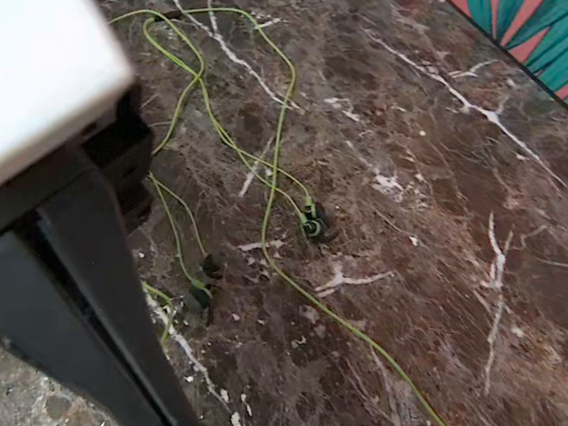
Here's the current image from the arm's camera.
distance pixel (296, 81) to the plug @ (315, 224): 0.194 m.
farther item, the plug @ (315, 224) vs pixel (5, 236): The plug @ (315, 224).
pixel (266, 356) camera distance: 0.383 m.
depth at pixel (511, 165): 0.553 m.
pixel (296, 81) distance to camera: 0.583 m.
